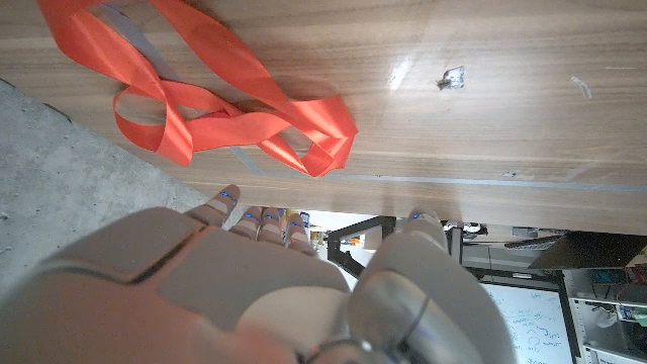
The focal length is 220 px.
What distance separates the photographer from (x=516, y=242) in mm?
1043

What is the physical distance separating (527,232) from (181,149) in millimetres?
1118

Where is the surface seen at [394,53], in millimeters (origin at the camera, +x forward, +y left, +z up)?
(175, -59, 97)

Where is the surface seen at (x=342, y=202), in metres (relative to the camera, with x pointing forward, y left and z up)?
(0.545, -0.056, -0.034)

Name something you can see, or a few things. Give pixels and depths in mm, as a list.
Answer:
- ribbon (202, 96): 241 mm

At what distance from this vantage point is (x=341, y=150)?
0.270 m

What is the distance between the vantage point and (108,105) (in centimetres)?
28.0

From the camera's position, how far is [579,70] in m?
0.172

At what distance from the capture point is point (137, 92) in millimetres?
247

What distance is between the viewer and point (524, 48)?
0.161 m

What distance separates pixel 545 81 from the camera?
0.605ft

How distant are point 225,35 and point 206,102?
9.5 centimetres

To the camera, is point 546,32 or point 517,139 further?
point 517,139

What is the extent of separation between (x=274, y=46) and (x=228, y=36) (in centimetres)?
3.5

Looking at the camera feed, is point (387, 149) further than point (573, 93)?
Yes

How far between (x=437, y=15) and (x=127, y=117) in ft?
1.210

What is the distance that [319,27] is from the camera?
0.163 metres

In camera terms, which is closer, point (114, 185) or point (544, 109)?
point (544, 109)
